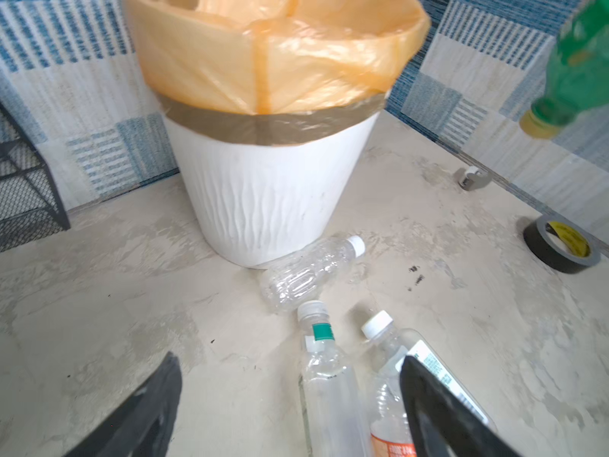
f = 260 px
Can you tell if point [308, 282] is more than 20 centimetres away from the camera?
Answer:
yes
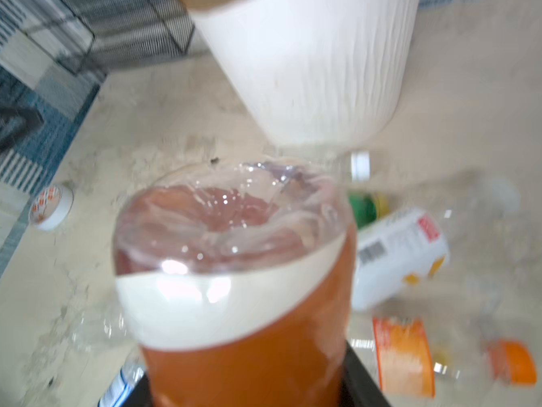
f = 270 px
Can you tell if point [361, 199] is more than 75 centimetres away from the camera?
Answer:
no
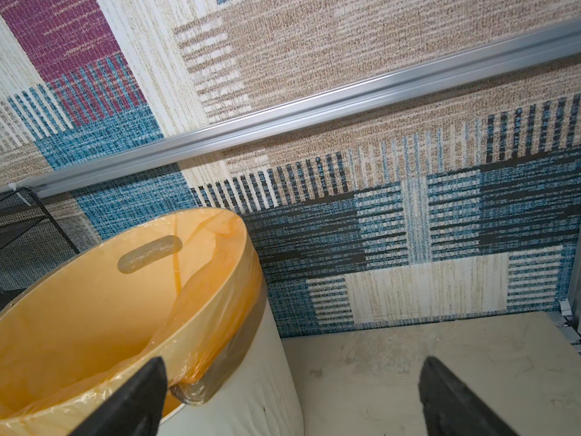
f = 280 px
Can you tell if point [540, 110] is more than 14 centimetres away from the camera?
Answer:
yes
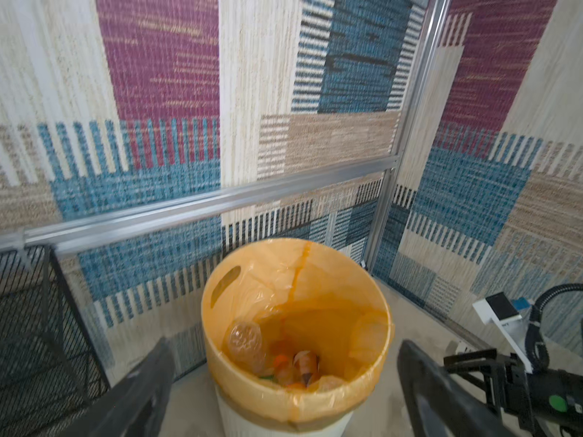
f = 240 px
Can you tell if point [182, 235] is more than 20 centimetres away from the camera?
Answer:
yes
